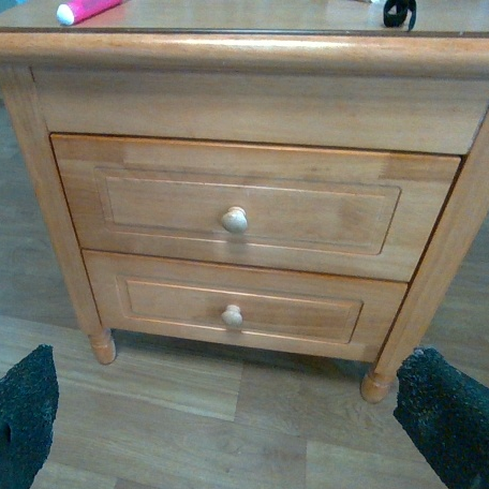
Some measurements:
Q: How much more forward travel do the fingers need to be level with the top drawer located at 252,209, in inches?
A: 12.4 inches
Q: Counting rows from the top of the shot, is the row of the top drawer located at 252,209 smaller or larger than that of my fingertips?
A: smaller
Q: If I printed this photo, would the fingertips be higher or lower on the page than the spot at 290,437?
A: higher
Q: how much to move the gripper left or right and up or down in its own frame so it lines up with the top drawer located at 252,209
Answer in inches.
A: right: 2.1 inches / down: 3.8 inches
